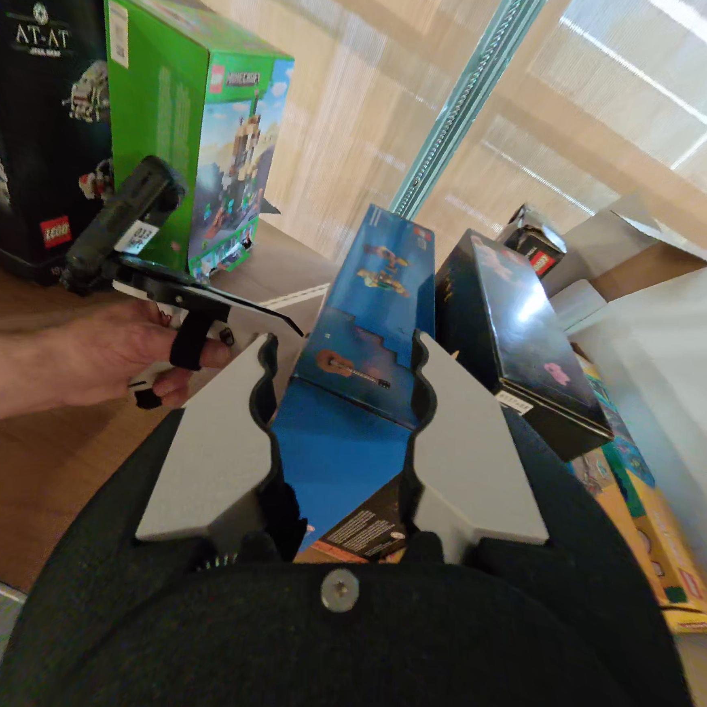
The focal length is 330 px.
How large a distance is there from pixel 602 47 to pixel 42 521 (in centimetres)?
79.0

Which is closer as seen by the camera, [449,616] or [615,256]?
[449,616]

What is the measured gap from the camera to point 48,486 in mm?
246

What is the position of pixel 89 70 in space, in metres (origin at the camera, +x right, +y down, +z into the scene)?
(-0.226, -0.240, 0.281)

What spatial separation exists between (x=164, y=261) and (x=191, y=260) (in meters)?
0.034

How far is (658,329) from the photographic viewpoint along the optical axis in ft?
1.204

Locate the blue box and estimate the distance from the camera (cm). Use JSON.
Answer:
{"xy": [359, 334], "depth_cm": 16.7}

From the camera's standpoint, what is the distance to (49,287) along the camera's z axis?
357mm

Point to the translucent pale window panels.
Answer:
(376, 103)

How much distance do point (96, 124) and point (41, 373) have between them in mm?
253

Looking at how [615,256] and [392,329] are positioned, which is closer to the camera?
[392,329]

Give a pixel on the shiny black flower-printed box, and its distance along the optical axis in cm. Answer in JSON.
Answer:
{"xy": [531, 313], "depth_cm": 20.1}

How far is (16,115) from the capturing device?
250mm

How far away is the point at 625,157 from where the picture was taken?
505 millimetres

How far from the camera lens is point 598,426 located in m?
0.142

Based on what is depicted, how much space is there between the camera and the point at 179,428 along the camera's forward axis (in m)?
0.081

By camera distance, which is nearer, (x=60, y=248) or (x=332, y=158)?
(x=60, y=248)

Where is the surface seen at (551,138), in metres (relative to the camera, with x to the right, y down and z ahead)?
(0.298, -0.322, 0.516)

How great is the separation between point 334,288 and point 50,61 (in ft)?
0.967

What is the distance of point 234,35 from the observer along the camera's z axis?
339 mm
